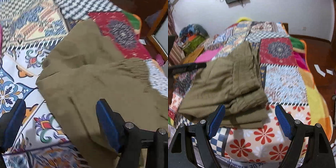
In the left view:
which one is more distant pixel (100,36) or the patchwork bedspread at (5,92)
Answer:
Pixel (100,36)
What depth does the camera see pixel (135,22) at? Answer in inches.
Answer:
16.0 in
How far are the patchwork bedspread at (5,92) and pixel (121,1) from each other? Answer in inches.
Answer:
86.8 in
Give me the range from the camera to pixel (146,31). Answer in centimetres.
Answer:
138.2 cm
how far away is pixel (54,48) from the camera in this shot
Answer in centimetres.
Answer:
23.2 cm
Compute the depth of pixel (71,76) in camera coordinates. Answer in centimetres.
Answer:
18.1 cm
